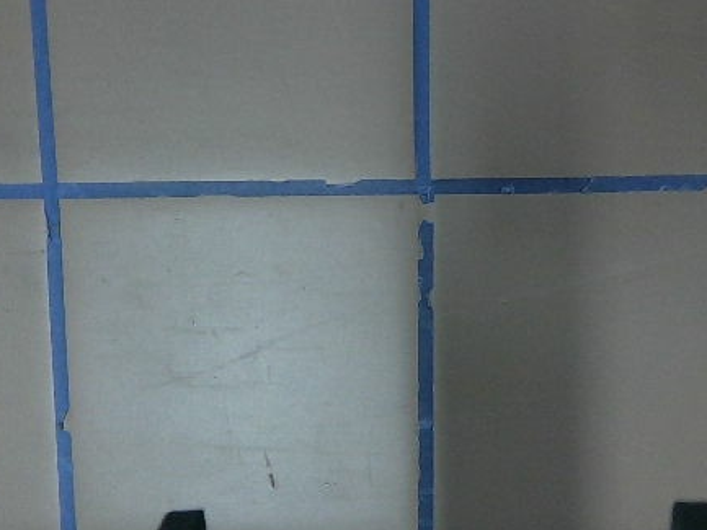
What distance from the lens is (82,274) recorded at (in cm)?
49.9

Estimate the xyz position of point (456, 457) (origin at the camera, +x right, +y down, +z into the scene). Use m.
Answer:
(0.068, 0.128, 0.503)

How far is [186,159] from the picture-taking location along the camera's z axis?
48.7cm

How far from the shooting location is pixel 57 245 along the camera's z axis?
0.498m

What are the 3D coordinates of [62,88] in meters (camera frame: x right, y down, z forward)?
(-0.184, -0.112, 0.485)

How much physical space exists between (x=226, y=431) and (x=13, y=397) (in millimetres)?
143

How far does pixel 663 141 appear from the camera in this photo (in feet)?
1.546

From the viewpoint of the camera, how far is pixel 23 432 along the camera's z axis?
20.26 inches

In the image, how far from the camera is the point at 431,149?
47.9cm

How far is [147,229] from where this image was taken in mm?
494

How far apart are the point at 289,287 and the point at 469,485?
178 millimetres

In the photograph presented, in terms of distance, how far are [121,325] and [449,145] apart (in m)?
0.244

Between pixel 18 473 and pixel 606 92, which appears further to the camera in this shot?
pixel 18 473

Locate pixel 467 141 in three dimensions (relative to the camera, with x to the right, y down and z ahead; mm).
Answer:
(72, -79, 477)

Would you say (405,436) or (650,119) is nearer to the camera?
(650,119)

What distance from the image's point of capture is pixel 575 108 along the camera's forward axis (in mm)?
471

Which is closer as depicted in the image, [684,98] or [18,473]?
[684,98]

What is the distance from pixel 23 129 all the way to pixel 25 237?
0.069 m

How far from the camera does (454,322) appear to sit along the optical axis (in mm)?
492

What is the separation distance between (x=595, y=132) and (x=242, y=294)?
0.814 ft

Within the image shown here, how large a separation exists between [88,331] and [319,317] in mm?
152
